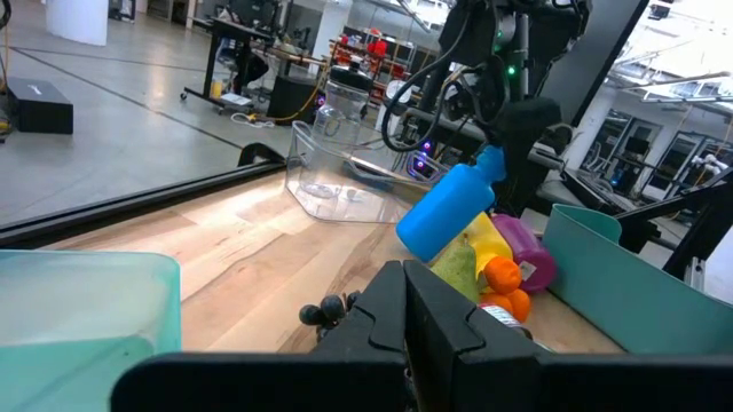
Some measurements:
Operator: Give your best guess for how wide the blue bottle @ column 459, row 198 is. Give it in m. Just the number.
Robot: 0.066
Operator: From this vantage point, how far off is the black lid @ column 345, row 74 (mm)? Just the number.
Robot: 576
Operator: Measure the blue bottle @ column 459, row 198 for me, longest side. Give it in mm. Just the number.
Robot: 173
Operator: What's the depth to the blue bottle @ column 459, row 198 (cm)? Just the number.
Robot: 48.2
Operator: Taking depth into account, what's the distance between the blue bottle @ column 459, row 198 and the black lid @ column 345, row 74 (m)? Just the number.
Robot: 0.267
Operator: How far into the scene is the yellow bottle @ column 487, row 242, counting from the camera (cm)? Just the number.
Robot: 49.1
